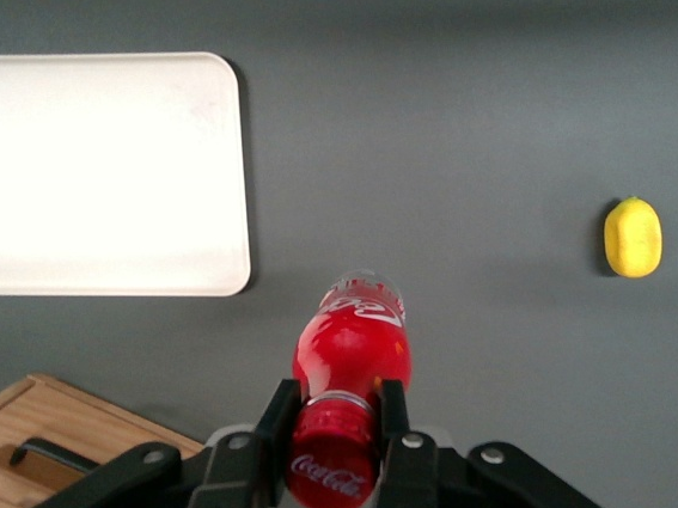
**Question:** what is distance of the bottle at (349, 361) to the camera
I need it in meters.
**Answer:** 0.160 m

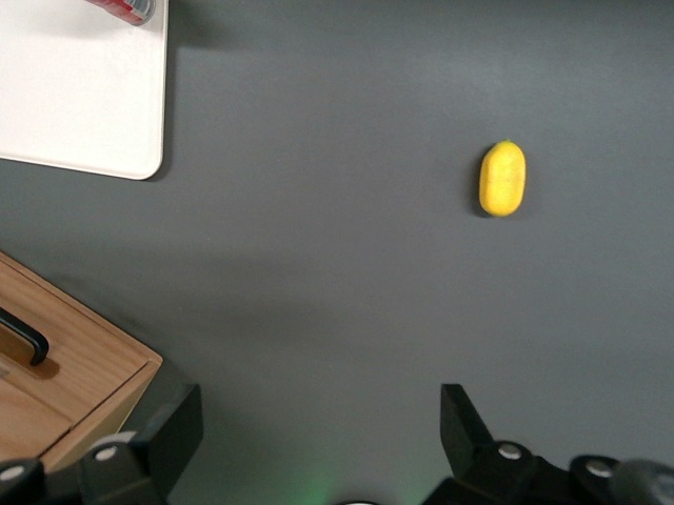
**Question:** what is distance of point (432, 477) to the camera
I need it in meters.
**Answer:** 0.599 m

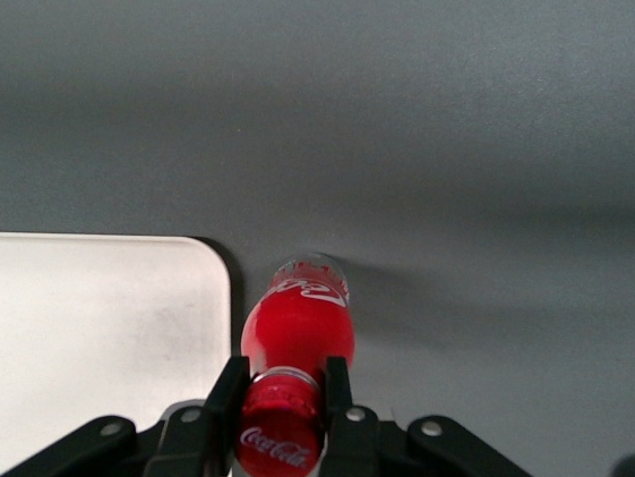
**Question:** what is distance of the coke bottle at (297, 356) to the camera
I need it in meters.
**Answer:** 0.150 m

